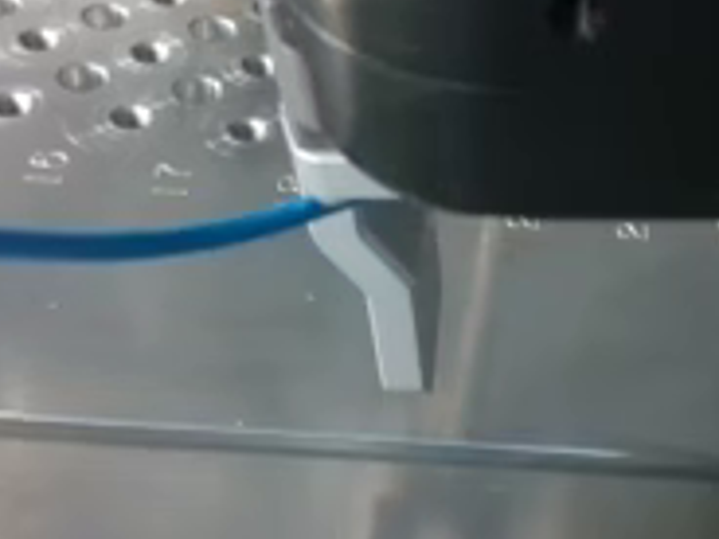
what is distance of point <455, 451> to the camera Answer: 17.2 centimetres from the camera.
Depth of point <111, 244> from the viewer? Answer: It's 19.2 centimetres away.
I want to know how far point <52, 443> is from the camera. Answer: The depth is 17.0 centimetres.
What is the depth value of point <380, 400>? Answer: Point <380, 400> sits about 17.7 centimetres away.
does the camera sit more than 20 centimetres from point <212, 462>
(Y/N) Answer: N
what is distance between point <52, 443> and point <455, 451> Answer: 5.5 centimetres or so.
